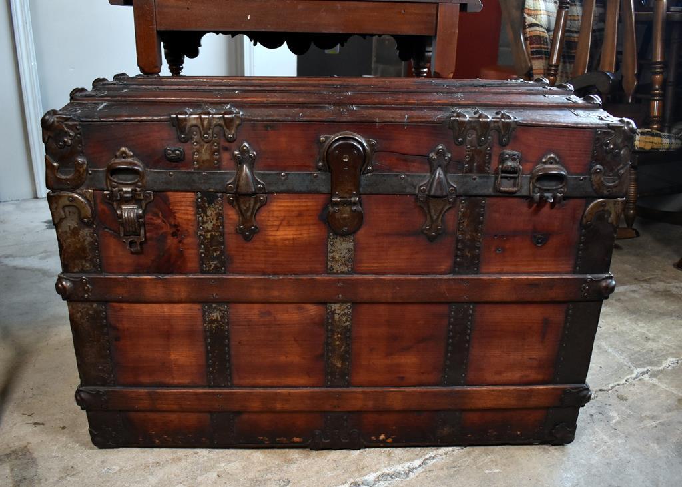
larger physical object the steamer trunk at (334, 260) or the metal latch at (129, 196): The steamer trunk
length (the wooden slat at (332, 286)): 0.8 m
